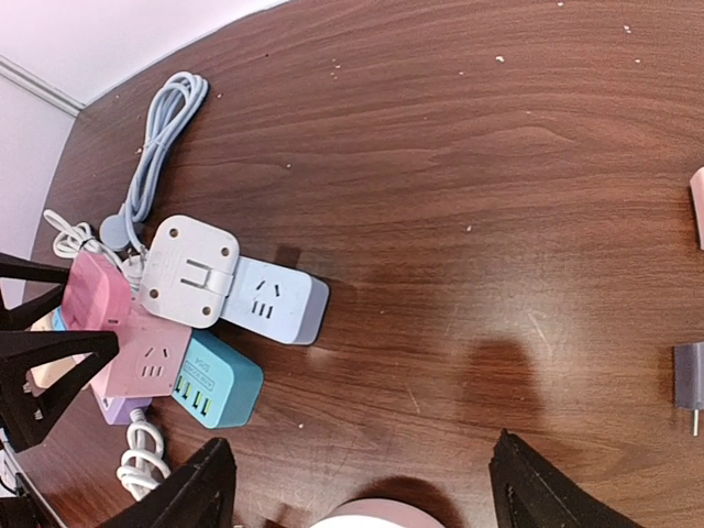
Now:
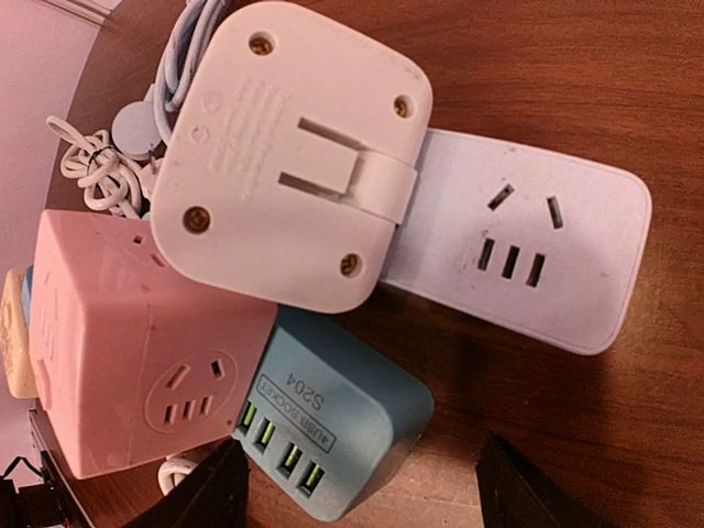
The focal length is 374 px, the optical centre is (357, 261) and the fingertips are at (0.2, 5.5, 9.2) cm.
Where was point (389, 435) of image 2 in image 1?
[233, 377]
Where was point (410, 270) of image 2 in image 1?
[231, 313]
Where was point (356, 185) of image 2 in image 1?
[208, 282]
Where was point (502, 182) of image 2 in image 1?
[261, 279]
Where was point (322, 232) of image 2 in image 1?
[196, 299]
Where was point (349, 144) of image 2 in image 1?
[204, 267]
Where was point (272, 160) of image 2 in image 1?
[178, 274]
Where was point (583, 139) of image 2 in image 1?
[315, 253]
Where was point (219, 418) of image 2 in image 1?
[165, 380]
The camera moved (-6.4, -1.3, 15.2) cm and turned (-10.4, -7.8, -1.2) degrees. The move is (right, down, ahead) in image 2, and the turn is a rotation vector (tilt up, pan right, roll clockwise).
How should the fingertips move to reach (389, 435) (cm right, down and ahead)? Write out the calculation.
Same point in image 1: (233, 377)
Lens distortion: large, but it mostly cancels out here
Without the rotation = (233, 377) rotated by (10.4, 7.8, 1.2) degrees = (289, 301)
Disparity in y = 301 - 435 = -134 px
Pixels from centre = 301 - 261 = 40 px
Depth = (focal length · move down - pixels from centre · move ahead) / disparity = (374 · (-1.3) - 40 · 15.2) / (-134) = (-486.2 - 608) / (-134) = -1094.2 / (-134) = 8.2 cm
Right of the camera ≈ 0.8 cm
Down from the camera ≈ 4.1 cm
From the fingertips = (right, down, depth) - fingertips = (0.8, 4.1, 8.2) - (0.2, 5.5, 9.2) = (0.6, -1.4, -1.0) cm
Would closing now pinch that exact spot? maybe
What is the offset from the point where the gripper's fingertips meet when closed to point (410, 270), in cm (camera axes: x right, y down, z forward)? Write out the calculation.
Same point in image 1: (231, 313)
Lens distortion: too large to triangulate
Estimated depth ≈ 9.4 cm
Right of the camera = (x - centre x) · depth / focal length = (410 - 357) · 9.4 / 374 = 1.3 cm
Down from the camera = (y - centre y) · depth / focal length = (270 - 261) · 9.4 / 374 = 0.2 cm
From the fingertips = (right, down, depth) - fingertips = (1.3, 0.2, 9.4) - (0.2, 5.5, 9.2) = (1.1, -5.3, 0.2) cm
Would closing now pinch that exact spot? no
